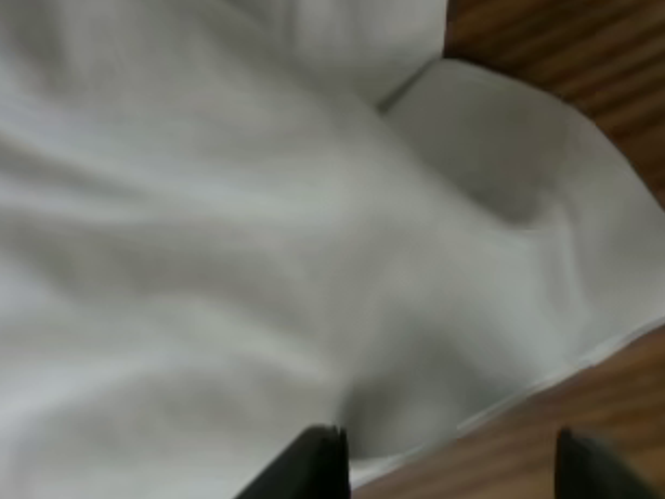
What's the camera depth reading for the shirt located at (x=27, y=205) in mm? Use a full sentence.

Relative to the camera, the shirt located at (x=27, y=205) sits at a depth of 139 millimetres.

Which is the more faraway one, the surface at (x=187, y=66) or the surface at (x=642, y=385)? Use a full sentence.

Depth comparison of the surface at (x=187, y=66) and the surface at (x=642, y=385): the farther is the surface at (x=642, y=385).

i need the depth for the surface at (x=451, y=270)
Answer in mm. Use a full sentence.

The camera is separated from the surface at (x=451, y=270) by 129 millimetres.

